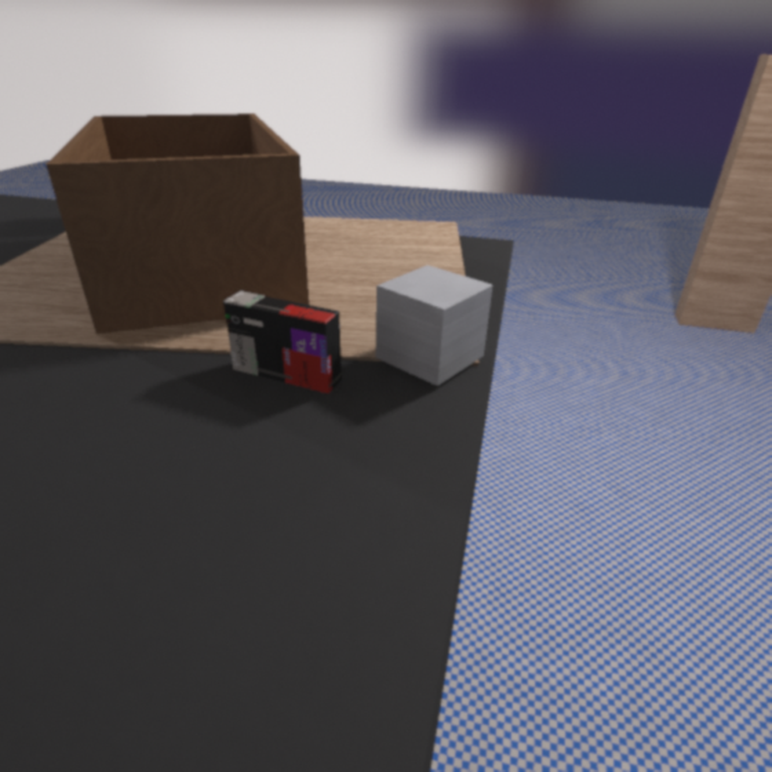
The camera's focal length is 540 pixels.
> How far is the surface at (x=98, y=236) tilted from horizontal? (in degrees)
about 90 deg
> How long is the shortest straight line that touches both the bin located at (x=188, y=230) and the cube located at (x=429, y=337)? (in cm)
about 10 cm
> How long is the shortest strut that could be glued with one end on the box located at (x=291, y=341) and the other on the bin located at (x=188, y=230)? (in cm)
about 7 cm
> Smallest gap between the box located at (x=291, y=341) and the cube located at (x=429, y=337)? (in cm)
about 4 cm
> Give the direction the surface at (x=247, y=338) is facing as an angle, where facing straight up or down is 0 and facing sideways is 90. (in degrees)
about 90 deg
